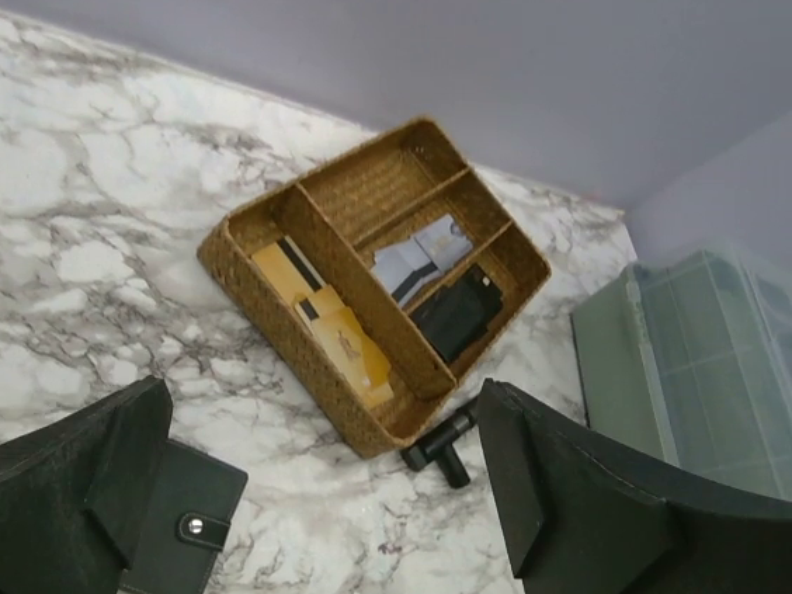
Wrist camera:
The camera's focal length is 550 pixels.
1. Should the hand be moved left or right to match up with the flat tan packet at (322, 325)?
left
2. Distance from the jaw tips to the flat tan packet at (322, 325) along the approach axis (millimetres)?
262
